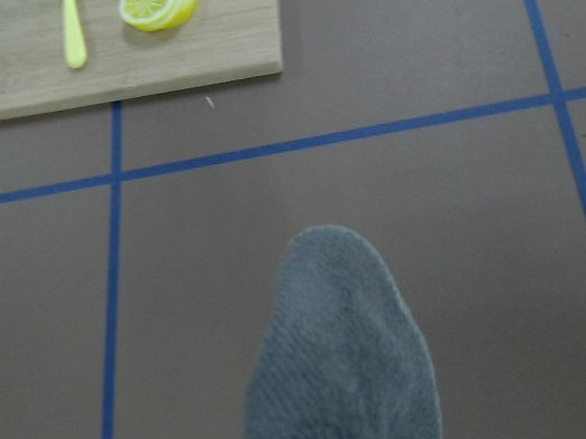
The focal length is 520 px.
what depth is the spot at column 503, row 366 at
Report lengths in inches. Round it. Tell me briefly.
Roughly 15 in from the viewpoint.
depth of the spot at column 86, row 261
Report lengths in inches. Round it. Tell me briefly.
Looks like 18 in.
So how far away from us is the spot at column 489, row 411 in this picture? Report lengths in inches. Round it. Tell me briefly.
Close to 14 in.
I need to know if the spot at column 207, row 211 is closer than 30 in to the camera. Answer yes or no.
yes
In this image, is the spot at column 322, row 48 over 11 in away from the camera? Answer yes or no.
yes
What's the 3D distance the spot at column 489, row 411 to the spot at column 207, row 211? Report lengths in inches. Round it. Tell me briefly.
About 11 in apart.
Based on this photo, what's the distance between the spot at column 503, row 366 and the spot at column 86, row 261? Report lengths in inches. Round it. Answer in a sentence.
I'd say 14 in.
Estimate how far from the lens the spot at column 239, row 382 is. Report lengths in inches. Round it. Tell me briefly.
Roughly 16 in from the viewpoint.
